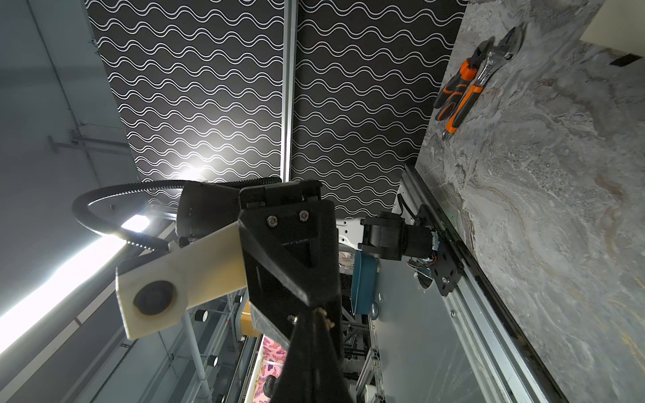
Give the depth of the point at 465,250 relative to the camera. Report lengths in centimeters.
39.3 cm from the camera.
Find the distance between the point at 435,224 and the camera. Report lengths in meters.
I'd estimate 0.484 m.
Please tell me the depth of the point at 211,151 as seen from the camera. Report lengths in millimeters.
779 mm or so.
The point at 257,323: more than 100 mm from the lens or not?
Yep.
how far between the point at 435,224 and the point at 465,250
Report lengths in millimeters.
Roughly 97 mm in a straight line.
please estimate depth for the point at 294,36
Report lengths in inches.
That's 22.6 in.
